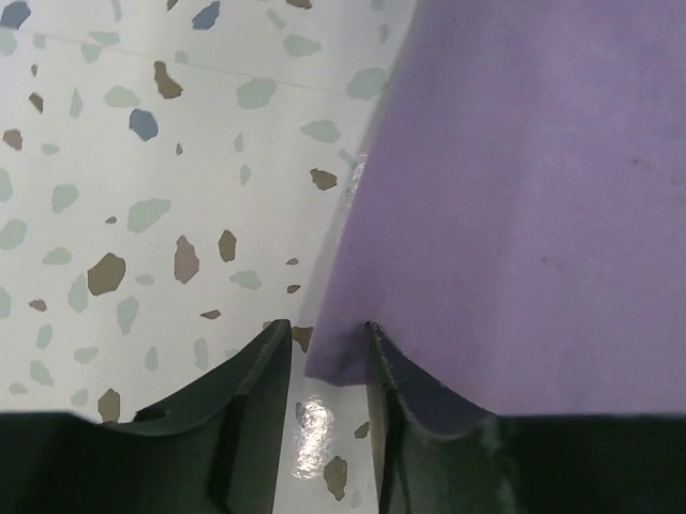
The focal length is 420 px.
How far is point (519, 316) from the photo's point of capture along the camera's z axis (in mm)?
165

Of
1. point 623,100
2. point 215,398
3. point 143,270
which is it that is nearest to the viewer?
point 215,398

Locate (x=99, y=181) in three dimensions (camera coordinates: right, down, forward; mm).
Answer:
(-115, -36, 190)

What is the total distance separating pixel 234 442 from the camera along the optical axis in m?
0.068

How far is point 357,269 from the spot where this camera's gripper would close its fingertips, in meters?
0.034

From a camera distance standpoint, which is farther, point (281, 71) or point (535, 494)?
point (281, 71)

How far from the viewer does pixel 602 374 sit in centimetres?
16.0

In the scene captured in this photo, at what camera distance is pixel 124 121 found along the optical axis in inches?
7.48

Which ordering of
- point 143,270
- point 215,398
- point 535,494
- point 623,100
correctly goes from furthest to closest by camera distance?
point 143,270 > point 623,100 > point 215,398 > point 535,494

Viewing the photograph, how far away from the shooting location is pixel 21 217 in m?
0.192

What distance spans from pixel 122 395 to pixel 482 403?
0.519ft

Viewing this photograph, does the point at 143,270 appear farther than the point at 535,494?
Yes

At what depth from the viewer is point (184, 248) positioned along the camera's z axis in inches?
7.40

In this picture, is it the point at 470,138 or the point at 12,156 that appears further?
the point at 12,156

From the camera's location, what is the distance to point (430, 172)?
0.559 ft

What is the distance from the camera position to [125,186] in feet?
0.622

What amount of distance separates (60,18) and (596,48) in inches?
9.37

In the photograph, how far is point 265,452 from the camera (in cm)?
9.5

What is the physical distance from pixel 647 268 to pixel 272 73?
177mm

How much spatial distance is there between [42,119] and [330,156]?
136 mm

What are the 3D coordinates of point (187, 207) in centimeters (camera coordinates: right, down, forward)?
(-7.4, -2.4, 18.8)

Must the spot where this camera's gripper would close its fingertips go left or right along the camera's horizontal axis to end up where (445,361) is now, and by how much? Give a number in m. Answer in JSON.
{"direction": "right", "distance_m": 0.046}

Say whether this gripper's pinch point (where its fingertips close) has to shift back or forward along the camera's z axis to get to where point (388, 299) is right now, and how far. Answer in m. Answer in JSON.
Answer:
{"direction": "forward", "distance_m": 0.022}

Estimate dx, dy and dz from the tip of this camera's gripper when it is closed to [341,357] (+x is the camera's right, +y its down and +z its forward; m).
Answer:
(0.004, 0.018, 0.033)

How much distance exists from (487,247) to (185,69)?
155 mm

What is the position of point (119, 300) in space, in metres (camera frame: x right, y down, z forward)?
(-0.105, 0.018, 0.190)

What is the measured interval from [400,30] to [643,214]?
12.7 cm
